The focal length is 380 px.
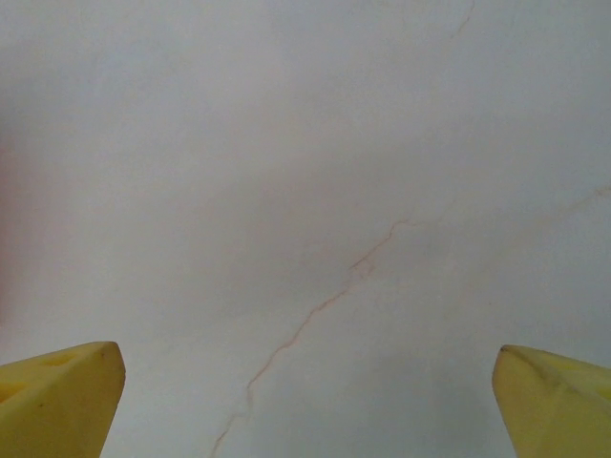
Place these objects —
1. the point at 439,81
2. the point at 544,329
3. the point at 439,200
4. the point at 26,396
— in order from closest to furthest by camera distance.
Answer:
1. the point at 26,396
2. the point at 544,329
3. the point at 439,200
4. the point at 439,81

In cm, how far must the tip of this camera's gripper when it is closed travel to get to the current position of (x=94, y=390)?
4.9

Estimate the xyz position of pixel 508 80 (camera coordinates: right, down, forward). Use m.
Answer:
(0.111, -0.080, 0.201)

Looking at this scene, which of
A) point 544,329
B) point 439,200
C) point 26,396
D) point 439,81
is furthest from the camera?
point 439,81

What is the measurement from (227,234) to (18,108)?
205mm

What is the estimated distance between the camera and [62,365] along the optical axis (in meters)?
0.078

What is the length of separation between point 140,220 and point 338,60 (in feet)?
0.498

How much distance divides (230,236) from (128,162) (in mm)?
90

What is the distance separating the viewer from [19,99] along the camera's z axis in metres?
0.276

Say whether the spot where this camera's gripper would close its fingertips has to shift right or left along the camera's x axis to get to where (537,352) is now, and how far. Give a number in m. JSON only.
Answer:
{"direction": "right", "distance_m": 0.053}

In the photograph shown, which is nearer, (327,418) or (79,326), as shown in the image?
(327,418)

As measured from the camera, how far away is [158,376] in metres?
0.179

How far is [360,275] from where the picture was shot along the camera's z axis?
0.583 feet

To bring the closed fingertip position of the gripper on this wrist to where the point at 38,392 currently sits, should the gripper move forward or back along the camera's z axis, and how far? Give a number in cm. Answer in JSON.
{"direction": "back", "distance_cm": 2.7}

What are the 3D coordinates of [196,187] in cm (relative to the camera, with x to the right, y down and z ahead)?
(-6.2, -2.4, 21.5)

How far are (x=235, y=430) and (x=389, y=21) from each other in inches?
9.60

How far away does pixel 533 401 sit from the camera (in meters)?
0.080

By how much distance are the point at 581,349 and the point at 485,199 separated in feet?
0.241

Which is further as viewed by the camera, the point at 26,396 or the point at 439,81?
the point at 439,81

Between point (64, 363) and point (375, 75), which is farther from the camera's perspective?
point (375, 75)

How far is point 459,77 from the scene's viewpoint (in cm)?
20.7

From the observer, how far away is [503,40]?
21.1cm

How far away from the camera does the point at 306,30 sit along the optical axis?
24.4 cm

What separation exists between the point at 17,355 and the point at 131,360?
0.068 meters

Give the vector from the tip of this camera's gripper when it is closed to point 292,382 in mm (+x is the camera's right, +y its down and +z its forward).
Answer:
(-6, 34, 72)

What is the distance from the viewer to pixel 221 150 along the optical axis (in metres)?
0.221

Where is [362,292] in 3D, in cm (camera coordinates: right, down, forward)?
(2.7, 2.9, 17.5)
